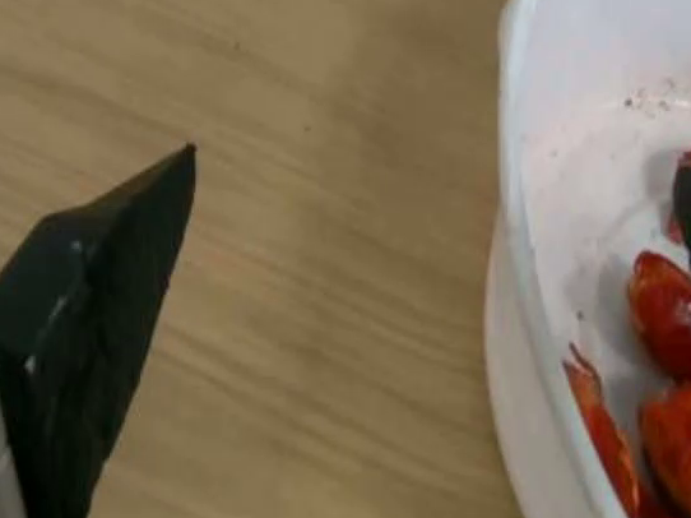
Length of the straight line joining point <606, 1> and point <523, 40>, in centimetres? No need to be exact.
7 centimetres
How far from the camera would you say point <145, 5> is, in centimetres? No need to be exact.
28 centimetres
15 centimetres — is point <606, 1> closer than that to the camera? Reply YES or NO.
NO
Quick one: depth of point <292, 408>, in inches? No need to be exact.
9 inches
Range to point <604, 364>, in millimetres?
234 millimetres
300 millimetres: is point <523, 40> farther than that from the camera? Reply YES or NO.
NO
